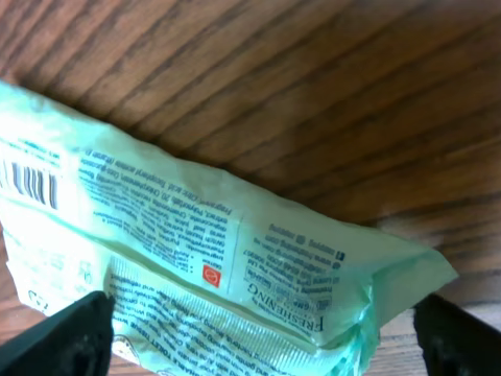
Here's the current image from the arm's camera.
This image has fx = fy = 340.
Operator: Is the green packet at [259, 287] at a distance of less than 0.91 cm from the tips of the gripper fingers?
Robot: No
